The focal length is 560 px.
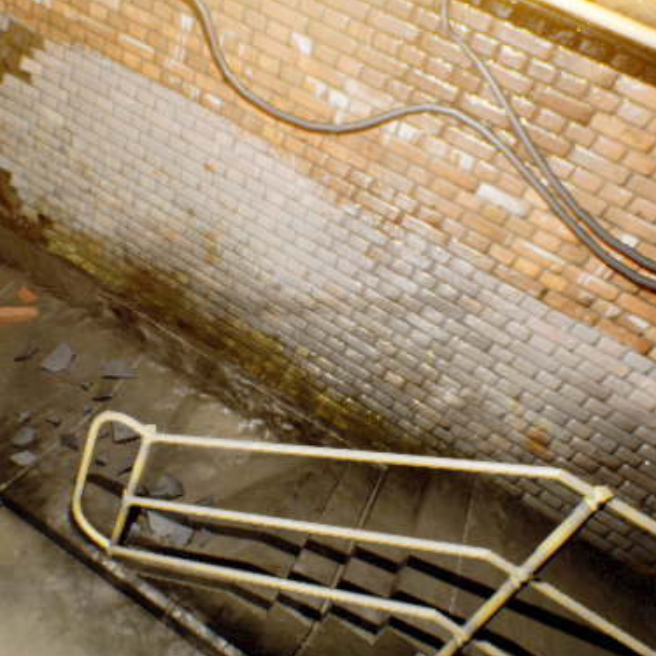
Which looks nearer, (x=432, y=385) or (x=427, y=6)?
(x=427, y=6)

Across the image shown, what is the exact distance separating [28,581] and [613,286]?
363cm

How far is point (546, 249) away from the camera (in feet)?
10.2

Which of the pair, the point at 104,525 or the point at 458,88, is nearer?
the point at 458,88

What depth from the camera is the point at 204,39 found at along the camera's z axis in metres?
3.29

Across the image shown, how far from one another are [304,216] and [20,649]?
2.84 m

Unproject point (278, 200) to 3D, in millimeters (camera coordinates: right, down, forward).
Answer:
(-328, -834, 3592)

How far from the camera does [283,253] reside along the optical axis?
12.3 ft

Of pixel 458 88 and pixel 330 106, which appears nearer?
pixel 458 88

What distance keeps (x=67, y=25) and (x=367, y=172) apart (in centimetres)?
229

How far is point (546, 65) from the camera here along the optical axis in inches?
104

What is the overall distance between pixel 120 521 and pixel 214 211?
2025 millimetres

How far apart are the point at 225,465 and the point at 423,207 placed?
2.23 meters

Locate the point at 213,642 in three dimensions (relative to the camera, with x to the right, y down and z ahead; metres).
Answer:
(-0.65, 1.75, 3.23)

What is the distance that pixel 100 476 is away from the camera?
371 cm

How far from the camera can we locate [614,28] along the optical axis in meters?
1.71

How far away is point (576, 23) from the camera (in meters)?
2.14

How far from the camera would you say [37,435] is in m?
3.76

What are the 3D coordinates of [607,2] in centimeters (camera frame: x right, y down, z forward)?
(91, -106, 180)

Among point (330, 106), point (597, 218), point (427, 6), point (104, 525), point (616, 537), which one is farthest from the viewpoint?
point (616, 537)

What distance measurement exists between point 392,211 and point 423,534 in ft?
6.17

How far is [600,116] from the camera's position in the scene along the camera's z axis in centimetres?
269

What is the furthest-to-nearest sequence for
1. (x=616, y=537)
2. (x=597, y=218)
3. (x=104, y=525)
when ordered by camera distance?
1. (x=616, y=537)
2. (x=104, y=525)
3. (x=597, y=218)
